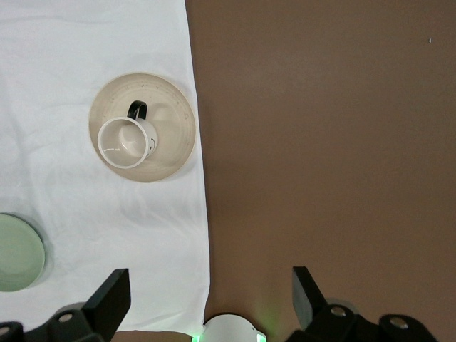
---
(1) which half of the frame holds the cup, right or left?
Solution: left
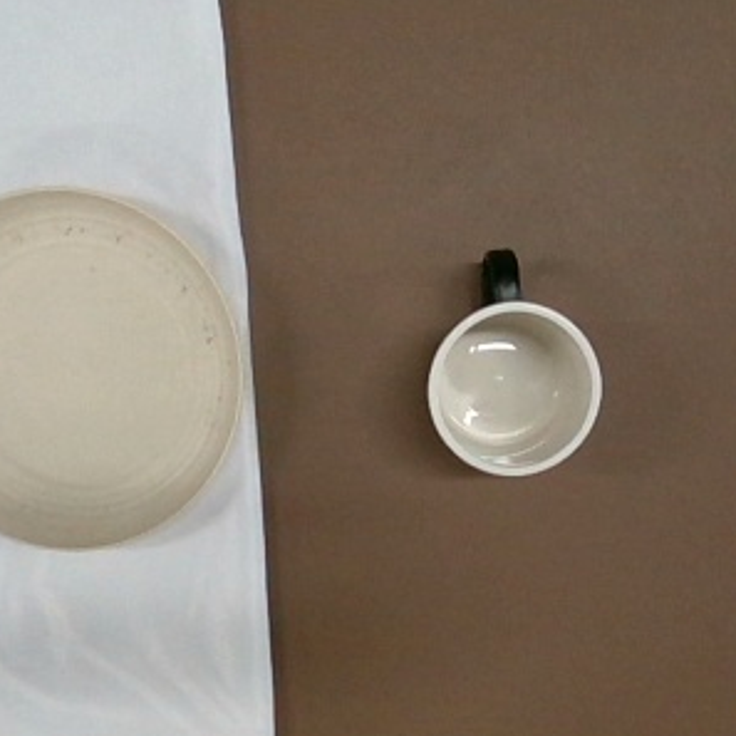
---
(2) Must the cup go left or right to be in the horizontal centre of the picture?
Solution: left
